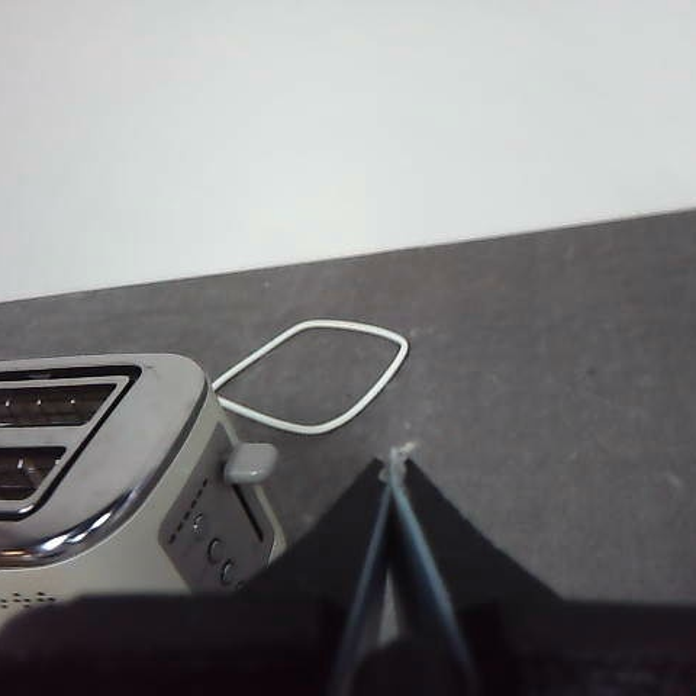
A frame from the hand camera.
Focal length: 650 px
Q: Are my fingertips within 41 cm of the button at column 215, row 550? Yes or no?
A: yes
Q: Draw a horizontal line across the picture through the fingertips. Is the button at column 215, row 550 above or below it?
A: below
